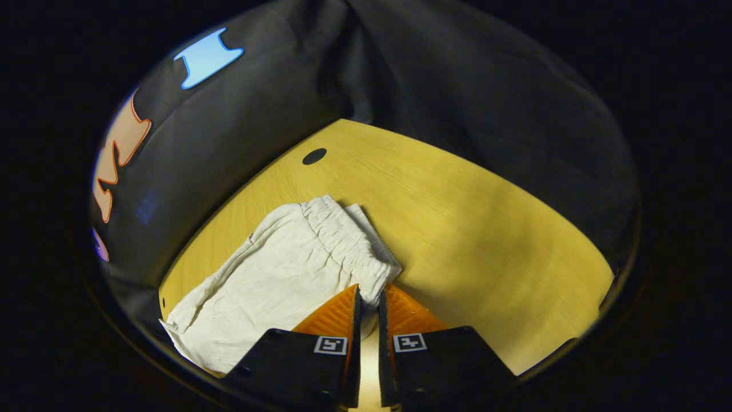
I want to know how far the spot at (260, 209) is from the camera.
0.295 m.
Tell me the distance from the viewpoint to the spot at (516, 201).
0.153 m.
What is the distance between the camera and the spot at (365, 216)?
0.197 m.
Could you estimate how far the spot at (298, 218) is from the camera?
0.219 m.
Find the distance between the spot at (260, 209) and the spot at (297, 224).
0.137 m.
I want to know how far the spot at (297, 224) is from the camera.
0.215 m.
